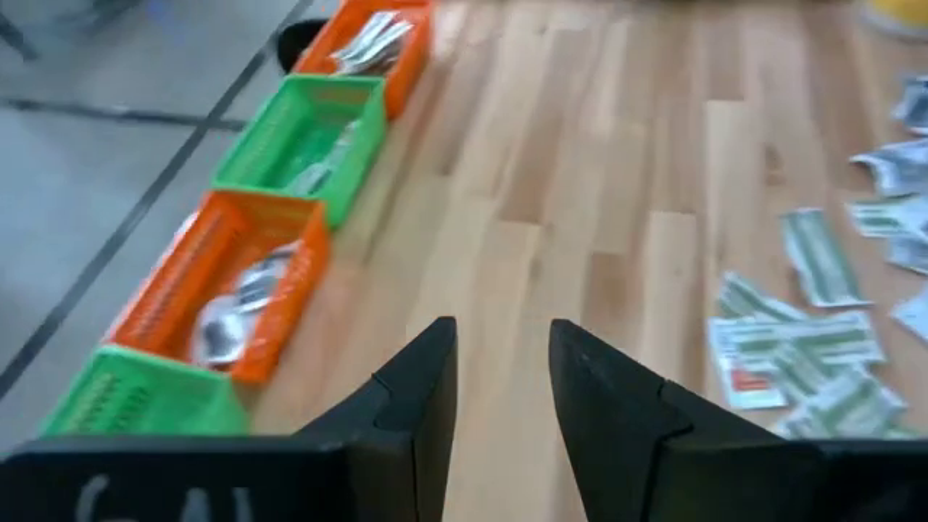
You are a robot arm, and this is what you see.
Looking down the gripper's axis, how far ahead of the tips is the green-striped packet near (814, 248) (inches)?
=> Approximately 9 in
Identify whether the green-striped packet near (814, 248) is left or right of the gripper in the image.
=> Right
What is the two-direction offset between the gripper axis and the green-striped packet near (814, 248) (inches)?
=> Right: 10 in; down: 2 in
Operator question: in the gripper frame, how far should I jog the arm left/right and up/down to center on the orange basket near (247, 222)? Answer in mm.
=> Left: 208 mm; down: 52 mm
